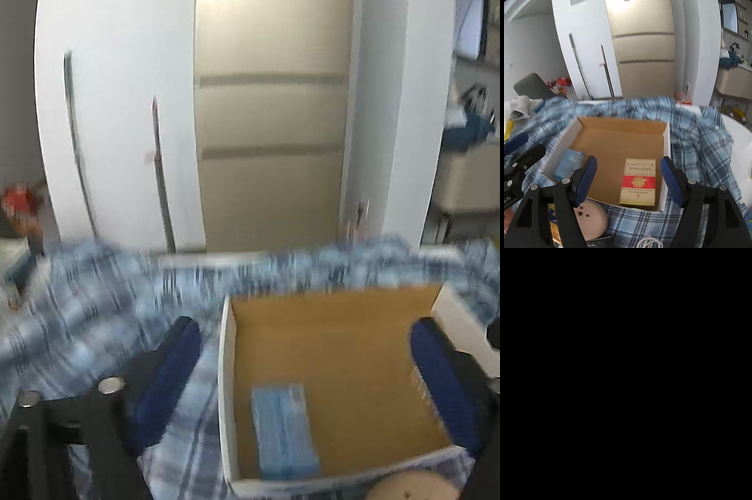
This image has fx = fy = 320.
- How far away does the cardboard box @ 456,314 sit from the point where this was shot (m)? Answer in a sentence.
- That's 0.276 m.
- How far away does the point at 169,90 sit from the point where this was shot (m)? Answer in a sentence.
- That's 1.339 m.
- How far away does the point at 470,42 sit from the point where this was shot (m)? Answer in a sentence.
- That's 1.308 m.
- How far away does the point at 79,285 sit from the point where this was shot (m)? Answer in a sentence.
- That's 0.348 m.
